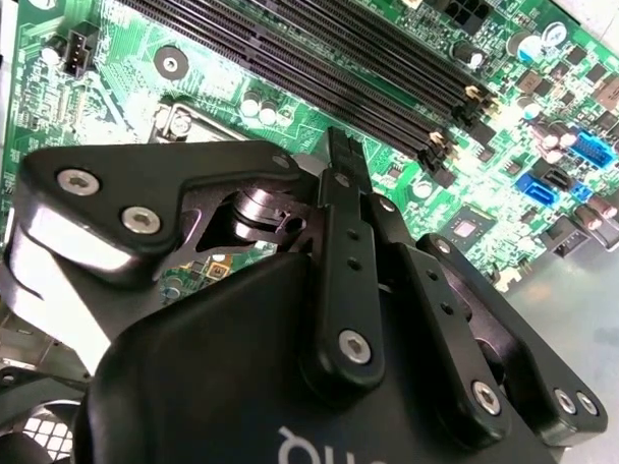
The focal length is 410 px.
(1) Tell me which of pixel (x=503, y=247) and pixel (x=128, y=320) sits nearer to the lens.
Solution: Pixel (x=128, y=320) sits closer.
(2) Given pixel (x=524, y=44) and pixel (x=231, y=356), return the one closer to the camera.
Solution: Pixel (x=231, y=356) is in front.
(3) Pixel (x=57, y=16) is how far from the camera?
Solution: Roughly 13.4 cm from the viewpoint.
(4) From this vantage point, how far off is pixel (x=274, y=17)?
Solution: Roughly 13.6 cm.
(5) At what distance from the camera does pixel (x=271, y=164) appear?
Solution: I'd say 11.8 cm.
(6) how far is pixel (x=274, y=17) from pixel (x=231, y=356) in real life
Solution: Estimated: 11.7 cm.
